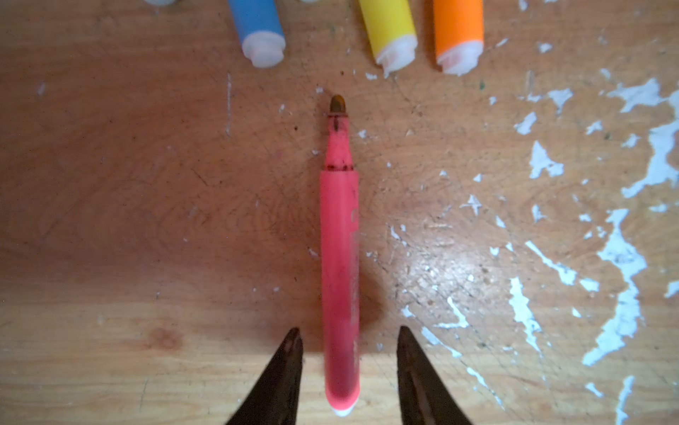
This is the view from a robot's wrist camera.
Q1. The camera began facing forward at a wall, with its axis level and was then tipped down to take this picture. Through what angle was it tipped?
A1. about 79°

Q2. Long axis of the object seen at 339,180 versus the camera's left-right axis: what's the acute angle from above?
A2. about 89°

